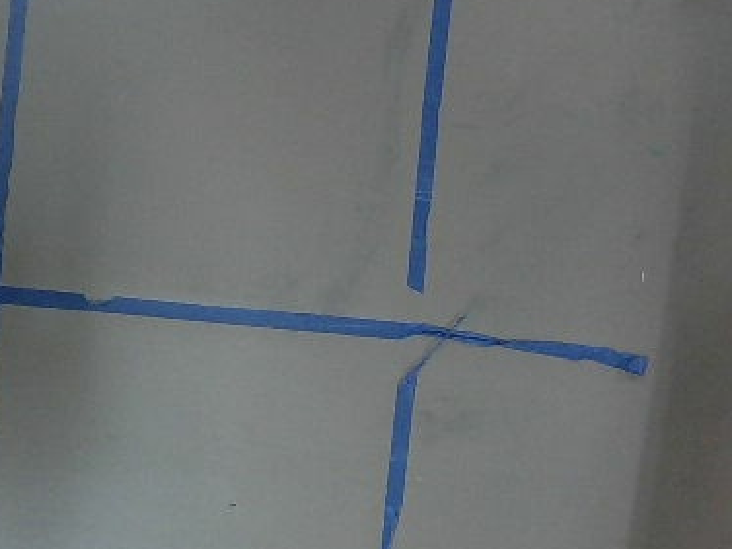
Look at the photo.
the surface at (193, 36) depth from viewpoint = 0.516 m.
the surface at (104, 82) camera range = 0.512 m.
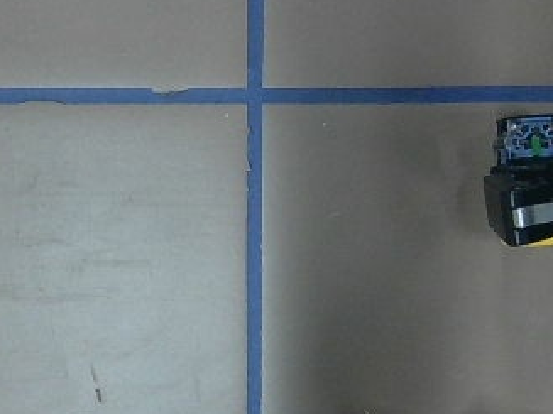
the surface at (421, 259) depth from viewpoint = 0.499 m.
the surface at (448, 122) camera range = 0.492 m.
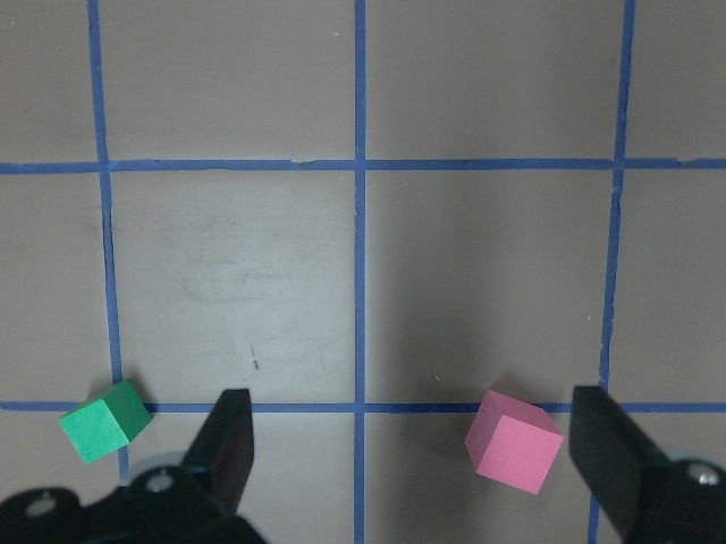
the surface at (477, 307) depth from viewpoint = 0.506 m.
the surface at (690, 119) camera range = 0.481 m.
